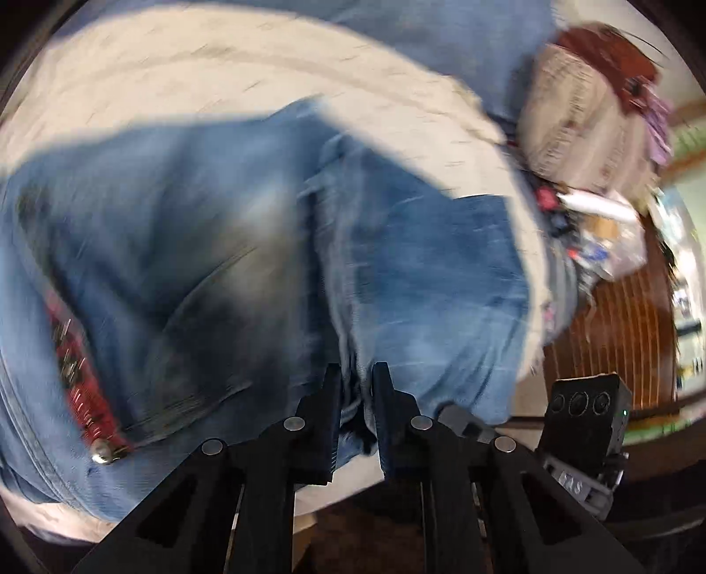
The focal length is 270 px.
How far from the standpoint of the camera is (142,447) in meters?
0.094

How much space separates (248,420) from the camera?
126 millimetres

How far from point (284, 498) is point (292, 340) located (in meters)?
0.099

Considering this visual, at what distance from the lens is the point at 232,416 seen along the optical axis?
0.125 metres

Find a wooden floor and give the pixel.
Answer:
(617,326)

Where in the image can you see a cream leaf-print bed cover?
(176, 88)

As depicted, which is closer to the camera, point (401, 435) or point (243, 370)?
point (401, 435)

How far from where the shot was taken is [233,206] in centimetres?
14.9

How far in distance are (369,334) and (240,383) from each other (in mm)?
74

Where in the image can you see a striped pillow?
(582, 128)

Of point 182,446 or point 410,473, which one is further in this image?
point 182,446

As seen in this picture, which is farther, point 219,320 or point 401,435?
point 219,320

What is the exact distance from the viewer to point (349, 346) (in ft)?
0.416

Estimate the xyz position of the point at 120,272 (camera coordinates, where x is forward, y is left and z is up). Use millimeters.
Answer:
(110, 129, 12)

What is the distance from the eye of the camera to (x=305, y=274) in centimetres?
15.5

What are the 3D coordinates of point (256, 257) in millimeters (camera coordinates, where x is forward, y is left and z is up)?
(150, 56, 21)

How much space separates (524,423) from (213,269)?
38.26 inches

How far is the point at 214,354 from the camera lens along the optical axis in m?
0.129

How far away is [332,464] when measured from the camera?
63mm

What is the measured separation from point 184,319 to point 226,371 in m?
0.036
